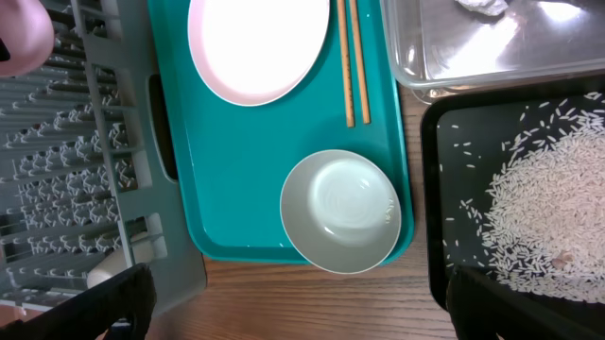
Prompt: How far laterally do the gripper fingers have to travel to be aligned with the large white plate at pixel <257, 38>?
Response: left 2.0 in

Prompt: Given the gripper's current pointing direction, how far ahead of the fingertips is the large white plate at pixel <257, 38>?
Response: 12.4 in

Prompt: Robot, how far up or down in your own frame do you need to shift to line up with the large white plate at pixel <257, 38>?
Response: up 2.4 in

